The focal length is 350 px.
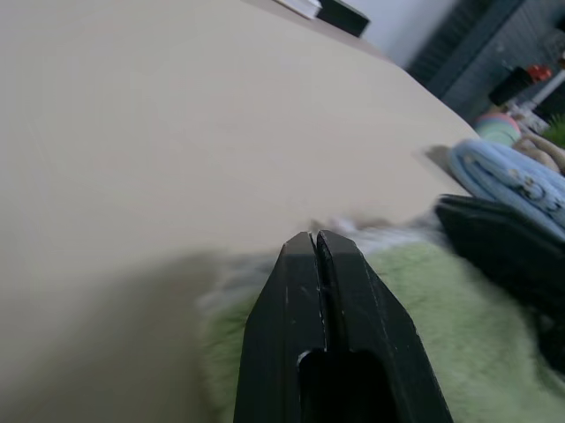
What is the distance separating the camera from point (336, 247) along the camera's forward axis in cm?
8.2

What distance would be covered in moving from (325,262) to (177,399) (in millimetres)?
45

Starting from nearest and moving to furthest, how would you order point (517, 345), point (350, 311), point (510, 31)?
point (350, 311)
point (517, 345)
point (510, 31)

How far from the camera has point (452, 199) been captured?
0.154 m

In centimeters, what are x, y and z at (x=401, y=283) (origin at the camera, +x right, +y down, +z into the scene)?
(3.7, 2.2, 10.5)

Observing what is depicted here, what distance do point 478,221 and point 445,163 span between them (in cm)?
25.9

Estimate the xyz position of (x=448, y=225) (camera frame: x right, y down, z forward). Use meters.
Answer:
(0.073, 0.005, 0.148)

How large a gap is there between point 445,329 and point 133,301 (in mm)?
90

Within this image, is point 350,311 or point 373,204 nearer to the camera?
point 350,311

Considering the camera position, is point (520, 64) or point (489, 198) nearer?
point (489, 198)

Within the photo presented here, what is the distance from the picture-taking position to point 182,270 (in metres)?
0.101

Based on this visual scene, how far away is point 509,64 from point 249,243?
4.363ft

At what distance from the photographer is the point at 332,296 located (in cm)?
6.8

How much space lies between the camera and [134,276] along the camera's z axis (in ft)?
0.308

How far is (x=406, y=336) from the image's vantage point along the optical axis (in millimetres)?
62

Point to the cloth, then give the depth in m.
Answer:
(440,317), 0.106 m

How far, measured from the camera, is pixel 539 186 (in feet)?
1.054

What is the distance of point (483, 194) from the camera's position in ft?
1.113
